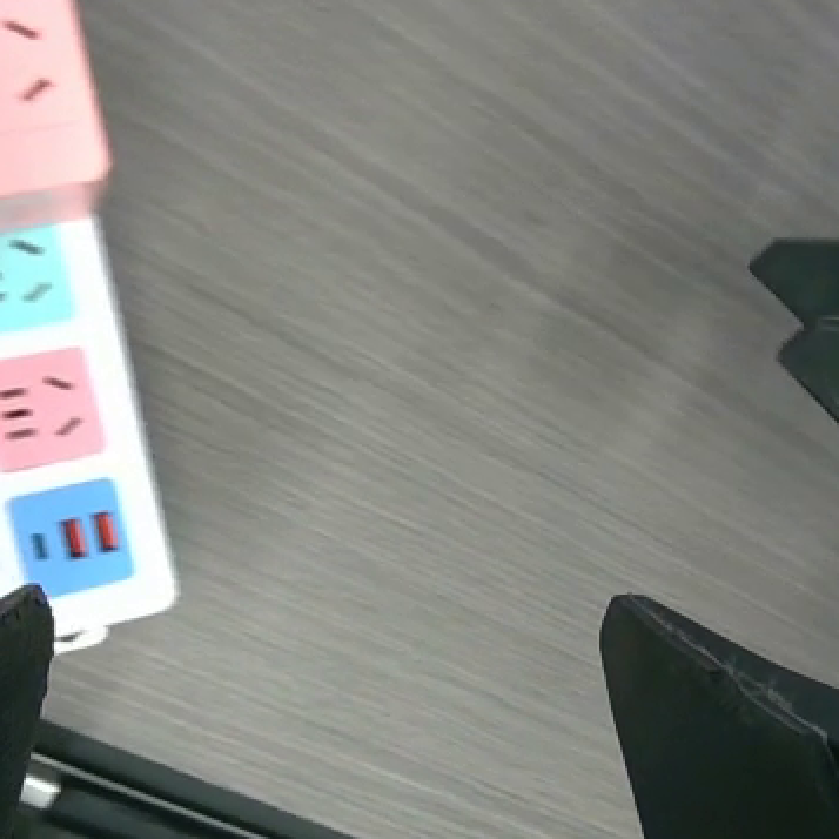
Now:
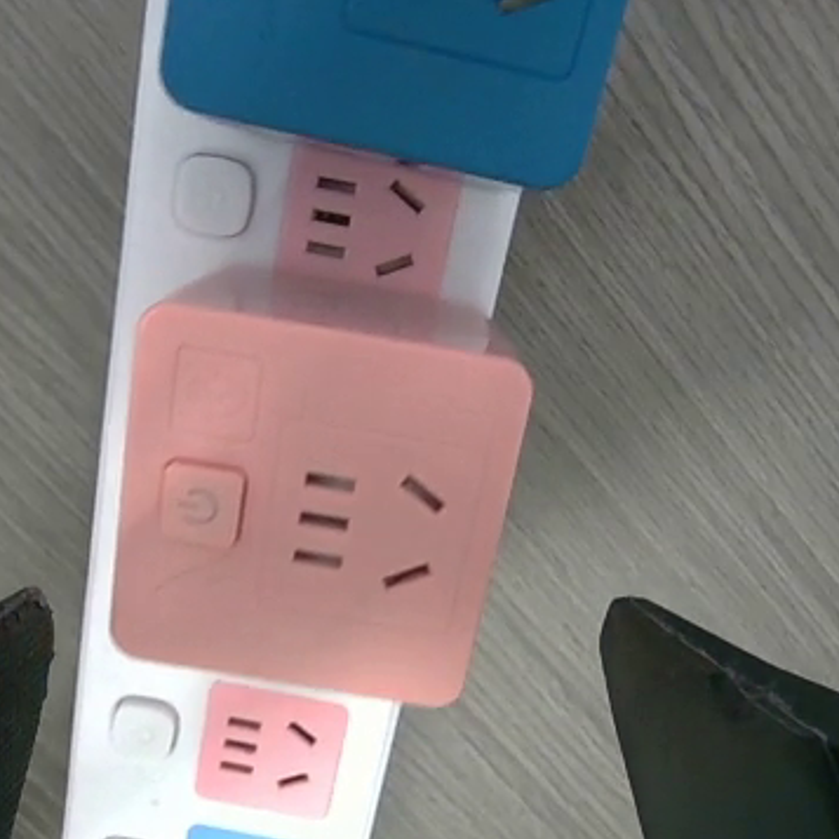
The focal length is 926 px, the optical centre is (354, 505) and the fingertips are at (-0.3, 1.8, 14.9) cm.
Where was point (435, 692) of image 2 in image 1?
[97, 168]
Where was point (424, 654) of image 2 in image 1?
[76, 141]
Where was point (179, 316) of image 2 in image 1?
out of view
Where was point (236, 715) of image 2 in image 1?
[1, 389]
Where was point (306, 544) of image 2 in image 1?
out of view
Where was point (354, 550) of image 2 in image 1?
out of view
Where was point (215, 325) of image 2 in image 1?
out of view
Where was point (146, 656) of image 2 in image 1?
out of view
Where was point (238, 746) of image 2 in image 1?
[14, 414]
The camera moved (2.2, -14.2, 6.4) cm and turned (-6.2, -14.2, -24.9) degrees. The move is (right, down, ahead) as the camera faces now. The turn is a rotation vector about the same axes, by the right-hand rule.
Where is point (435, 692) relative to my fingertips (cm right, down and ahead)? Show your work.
Same point in image 1: (97, 168)
Lens distortion: small
Corrected for the turn = (97, 168) rotated by (6.2, 14.2, 24.9) degrees = (510, 28)
Parallax in y = 28 - 692 = -664 px
Pixels from centre = 28 - 505 = -477 px
Depth = (focal length * move down - pixels from centre * move ahead) / parallax = (926 * (-14.2) - (-477) * 6.4) / (-664) = (-13149.2 - (-3052.8)) / (-664) = -10096.4 / (-664) = 15.2 cm
Right of the camera = (x - centre x) * depth / focal length = (435 - 354) * 15.2 / 926 = 1.3 cm
Down from the camera = (y - centre y) * depth / focal length = (692 - 505) * 15.2 / 926 = 3.1 cm
Offset = (right, down, depth) - fingertips = (1.3, 3.1, 15.2) - (-0.3, 1.8, 14.9) = (1.6, 1.3, 0.3) cm
Would closing now pinch that exact spot? yes
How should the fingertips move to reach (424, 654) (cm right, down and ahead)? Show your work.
Same point in image 1: (76, 141)
Lens distortion: small
Corrected for the turn = (76, 141) rotated by (6.2, 14.2, 24.9) degrees = (502, -6)
Parallax in y = -6 - 654 = -660 px
Pixels from centre = -6 - 505 = -511 px
Depth = (focal length * move down - pixels from centre * move ahead) / parallax = (926 * (-14.2) - (-511) * 6.4) / (-660) = (-13149.2 - (-3270.4)) / (-660) = -9878.8 / (-660) = 15.0 cm
Right of the camera = (x - centre x) * depth / focal length = (424 - 354) * 15.0 / 926 = 1.1 cm
Down from the camera = (y - centre y) * depth / focal length = (654 - 505) * 15.0 / 926 = 2.4 cm
Offset = (right, down, depth) - fingertips = (1.1, 2.4, 15.0) - (-0.3, 1.8, 14.9) = (1.4, 0.6, 0.1) cm
Would closing now pinch that exact spot? yes
